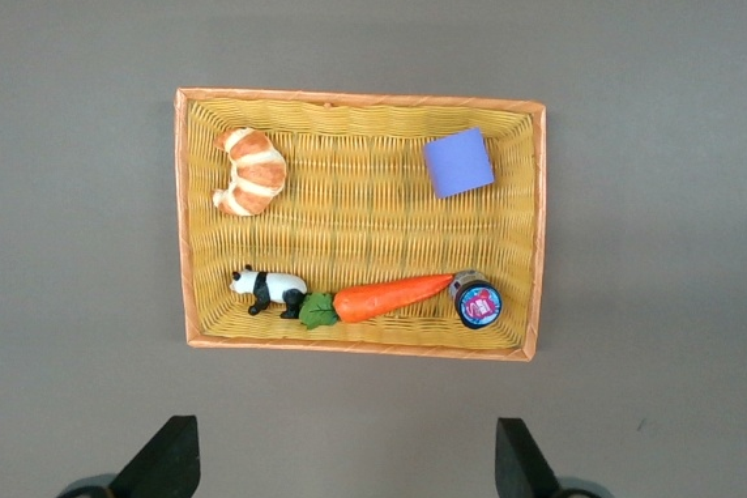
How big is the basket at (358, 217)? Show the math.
True size ≈ 39.8 cm
Opposite edges: (178, 216), (544, 231)
Size in pixels = sqrt((544 - 178)^2 + (231 - 216)^2) = 366 px
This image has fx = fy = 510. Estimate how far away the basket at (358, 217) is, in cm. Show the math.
Depth = focal length * true size / size in pixels = 510 * 39.8 / 366 = 55.5 cm
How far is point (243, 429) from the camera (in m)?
0.653
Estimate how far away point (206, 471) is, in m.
0.661
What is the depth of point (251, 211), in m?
0.574
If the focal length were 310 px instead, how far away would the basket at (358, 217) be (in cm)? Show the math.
Depth = focal length * true size / size in pixels = 310 * 39.8 / 366 = 33.7 cm
